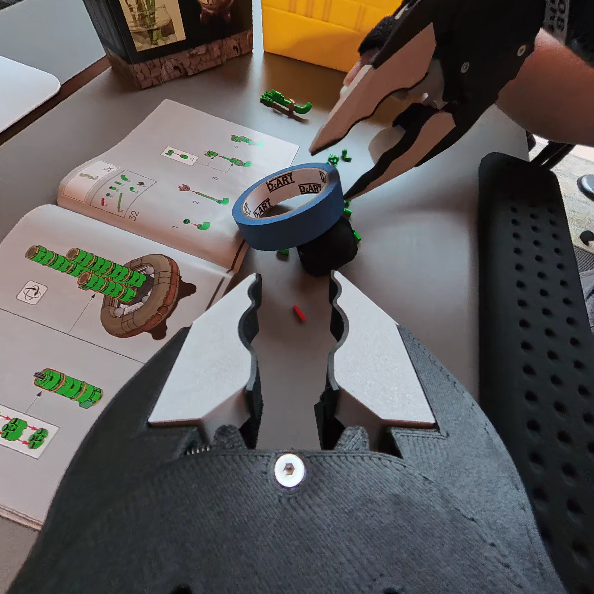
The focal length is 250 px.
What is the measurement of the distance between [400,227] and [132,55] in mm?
357

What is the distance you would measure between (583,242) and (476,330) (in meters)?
1.848

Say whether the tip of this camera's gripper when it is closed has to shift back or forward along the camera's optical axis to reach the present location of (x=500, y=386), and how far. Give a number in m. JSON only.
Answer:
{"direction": "forward", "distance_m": 0.049}

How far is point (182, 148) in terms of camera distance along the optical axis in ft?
0.911

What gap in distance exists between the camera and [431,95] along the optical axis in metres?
0.205

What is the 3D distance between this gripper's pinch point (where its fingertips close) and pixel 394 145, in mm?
160

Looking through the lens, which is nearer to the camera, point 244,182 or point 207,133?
point 244,182

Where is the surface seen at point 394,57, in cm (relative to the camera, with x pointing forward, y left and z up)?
(16.4, -6.4, 15.8)

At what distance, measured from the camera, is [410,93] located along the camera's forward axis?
0.686ft

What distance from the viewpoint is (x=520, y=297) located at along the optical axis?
235mm

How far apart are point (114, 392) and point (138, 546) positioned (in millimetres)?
168

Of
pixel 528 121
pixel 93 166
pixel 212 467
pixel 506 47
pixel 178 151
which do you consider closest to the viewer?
pixel 212 467

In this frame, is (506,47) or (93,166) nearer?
(506,47)

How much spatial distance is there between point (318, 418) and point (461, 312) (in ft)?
0.564

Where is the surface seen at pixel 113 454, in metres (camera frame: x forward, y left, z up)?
(0.057, 0.042, -0.036)

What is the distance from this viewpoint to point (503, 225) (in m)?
0.273

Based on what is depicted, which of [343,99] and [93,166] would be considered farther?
[93,166]

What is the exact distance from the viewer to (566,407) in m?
0.196

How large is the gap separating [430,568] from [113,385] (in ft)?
0.666

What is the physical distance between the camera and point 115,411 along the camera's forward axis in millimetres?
65

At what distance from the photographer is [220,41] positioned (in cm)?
33.4

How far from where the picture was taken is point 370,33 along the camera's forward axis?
0.580 feet

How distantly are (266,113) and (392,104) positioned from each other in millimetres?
199

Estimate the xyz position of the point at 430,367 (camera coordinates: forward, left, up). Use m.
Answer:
(0.077, -0.041, -0.022)

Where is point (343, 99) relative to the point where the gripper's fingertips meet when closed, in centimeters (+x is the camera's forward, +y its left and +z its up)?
(2.7, -3.4, 12.8)

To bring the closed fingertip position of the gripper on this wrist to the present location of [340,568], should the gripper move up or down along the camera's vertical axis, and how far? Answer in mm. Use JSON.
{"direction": "down", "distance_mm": 57}

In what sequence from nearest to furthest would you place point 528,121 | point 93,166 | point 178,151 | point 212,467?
1. point 212,467
2. point 93,166
3. point 178,151
4. point 528,121
